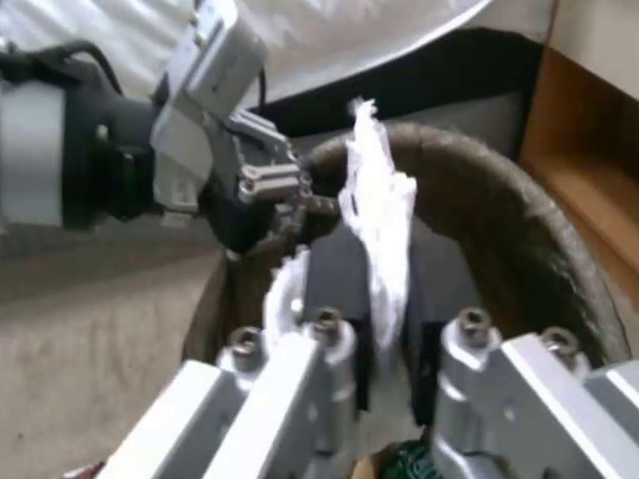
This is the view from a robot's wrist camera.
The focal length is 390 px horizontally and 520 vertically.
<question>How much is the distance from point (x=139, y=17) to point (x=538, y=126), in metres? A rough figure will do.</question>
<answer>0.90 metres</answer>
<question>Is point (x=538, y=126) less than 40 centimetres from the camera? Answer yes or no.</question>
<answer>no</answer>
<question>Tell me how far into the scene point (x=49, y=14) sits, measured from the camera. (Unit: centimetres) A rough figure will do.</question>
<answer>54 centimetres</answer>
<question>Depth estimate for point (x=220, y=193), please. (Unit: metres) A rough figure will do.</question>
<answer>0.27 metres</answer>
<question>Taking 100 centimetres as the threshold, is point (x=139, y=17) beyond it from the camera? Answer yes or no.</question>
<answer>no</answer>
